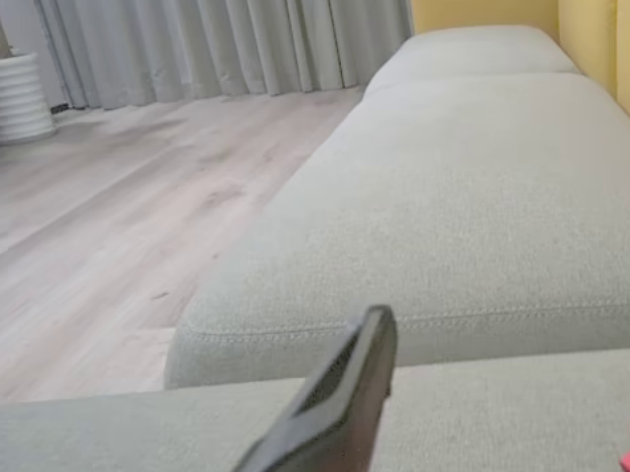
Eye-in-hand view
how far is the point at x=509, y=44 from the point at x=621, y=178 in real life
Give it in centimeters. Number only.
135.6
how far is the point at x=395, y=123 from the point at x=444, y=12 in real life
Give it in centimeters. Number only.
178.9
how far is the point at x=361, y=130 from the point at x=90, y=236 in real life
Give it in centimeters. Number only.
112.5
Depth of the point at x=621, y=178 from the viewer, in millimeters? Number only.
700
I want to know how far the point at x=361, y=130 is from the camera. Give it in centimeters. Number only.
109.7
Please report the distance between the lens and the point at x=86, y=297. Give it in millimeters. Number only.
1609
